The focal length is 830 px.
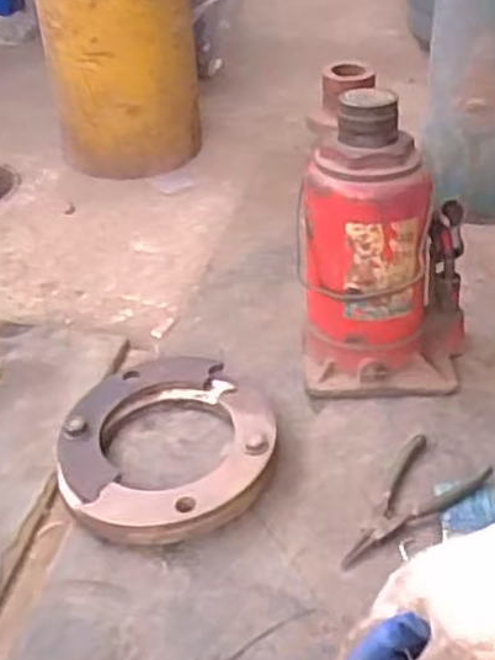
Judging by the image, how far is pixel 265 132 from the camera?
132.1 centimetres

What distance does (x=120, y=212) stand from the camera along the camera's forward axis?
1135 millimetres

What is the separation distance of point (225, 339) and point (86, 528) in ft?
0.90

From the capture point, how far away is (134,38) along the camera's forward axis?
108.6 cm

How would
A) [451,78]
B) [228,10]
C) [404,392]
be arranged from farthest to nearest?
1. [228,10]
2. [451,78]
3. [404,392]

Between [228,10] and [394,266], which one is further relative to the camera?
[228,10]

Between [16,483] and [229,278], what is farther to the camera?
[229,278]

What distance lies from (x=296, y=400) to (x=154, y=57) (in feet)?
1.84

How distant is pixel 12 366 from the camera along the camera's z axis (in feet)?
2.88

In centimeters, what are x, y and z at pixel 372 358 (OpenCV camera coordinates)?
(12.0, 2.7, 80.1)

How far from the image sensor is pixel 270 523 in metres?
0.71

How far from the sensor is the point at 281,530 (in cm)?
69.8

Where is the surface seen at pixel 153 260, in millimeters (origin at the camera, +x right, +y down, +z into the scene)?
(-118, -88, 1046)

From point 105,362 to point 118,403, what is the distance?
0.09 meters

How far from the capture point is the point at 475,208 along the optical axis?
1045 mm

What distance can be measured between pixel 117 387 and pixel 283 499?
8.00 inches

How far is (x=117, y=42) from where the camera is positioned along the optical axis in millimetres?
1080

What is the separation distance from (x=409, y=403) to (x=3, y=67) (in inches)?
44.58

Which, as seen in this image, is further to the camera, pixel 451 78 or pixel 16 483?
pixel 451 78

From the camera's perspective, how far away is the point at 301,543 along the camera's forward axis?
685mm

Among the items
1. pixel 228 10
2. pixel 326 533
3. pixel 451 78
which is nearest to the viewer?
pixel 326 533

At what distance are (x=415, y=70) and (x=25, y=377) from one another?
3.078 ft

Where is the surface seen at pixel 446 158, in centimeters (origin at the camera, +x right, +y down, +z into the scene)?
(24.9, -21.5, 102.2)
